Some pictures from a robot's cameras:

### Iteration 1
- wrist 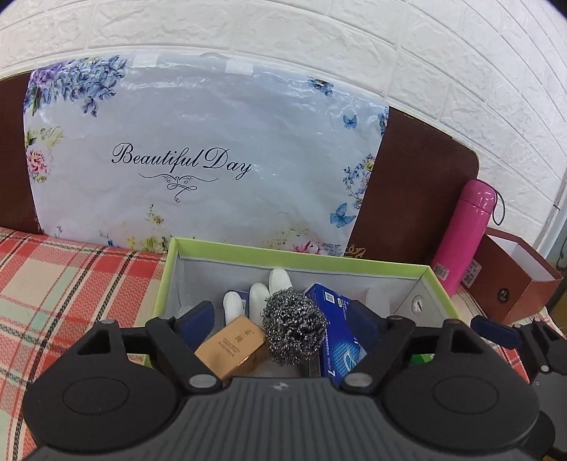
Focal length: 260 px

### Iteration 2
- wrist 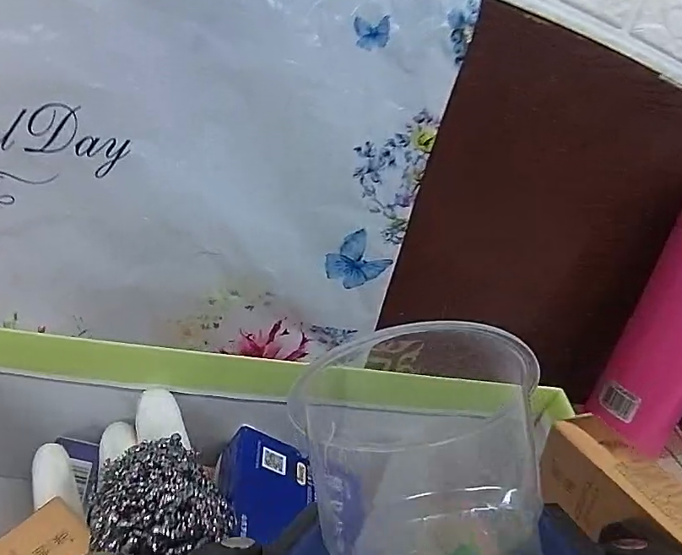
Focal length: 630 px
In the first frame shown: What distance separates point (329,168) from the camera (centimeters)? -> 31.3 cm
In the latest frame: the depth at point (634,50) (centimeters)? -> 33.7 cm
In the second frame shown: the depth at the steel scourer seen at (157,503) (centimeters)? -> 16.9 cm
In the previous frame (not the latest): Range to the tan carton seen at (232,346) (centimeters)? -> 17.0 cm
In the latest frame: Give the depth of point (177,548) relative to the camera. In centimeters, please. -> 16.2 cm
